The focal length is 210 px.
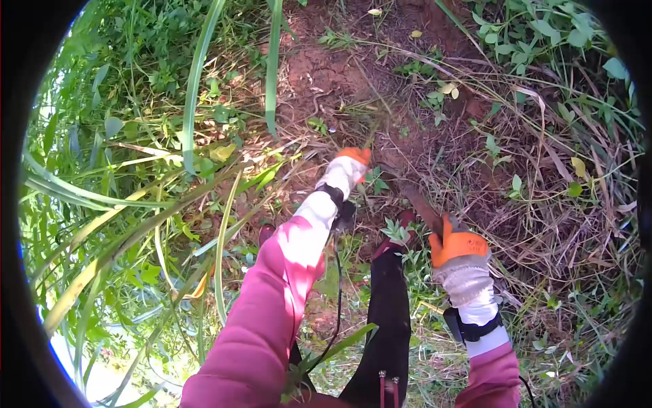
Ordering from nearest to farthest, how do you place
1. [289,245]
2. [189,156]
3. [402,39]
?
[189,156] → [289,245] → [402,39]

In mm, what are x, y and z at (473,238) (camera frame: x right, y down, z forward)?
(210, 56, 268)

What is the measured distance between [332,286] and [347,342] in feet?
1.972

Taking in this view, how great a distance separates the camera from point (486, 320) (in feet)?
0.686

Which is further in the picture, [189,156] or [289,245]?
[289,245]

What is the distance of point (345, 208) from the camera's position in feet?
1.390

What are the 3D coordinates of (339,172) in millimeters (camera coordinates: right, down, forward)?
(5, -58, 410)

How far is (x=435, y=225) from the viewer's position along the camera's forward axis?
0.373 meters

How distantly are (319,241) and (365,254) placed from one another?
0.528m

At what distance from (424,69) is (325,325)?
137.6 cm

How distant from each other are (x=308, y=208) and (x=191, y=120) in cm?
23.1

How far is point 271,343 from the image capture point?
0.163 metres

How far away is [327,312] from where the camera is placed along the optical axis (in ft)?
3.622

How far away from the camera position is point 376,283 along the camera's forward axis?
647mm

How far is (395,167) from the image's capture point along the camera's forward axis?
2.268 ft

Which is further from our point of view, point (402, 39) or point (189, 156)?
point (402, 39)

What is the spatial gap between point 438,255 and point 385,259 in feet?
1.401

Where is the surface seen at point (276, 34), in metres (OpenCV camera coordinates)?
(-0.048, -0.133, 0.121)

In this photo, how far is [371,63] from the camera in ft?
1.910

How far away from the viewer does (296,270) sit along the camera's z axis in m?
0.268

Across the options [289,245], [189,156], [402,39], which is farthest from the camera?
[402,39]

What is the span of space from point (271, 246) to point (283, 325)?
0.114 m
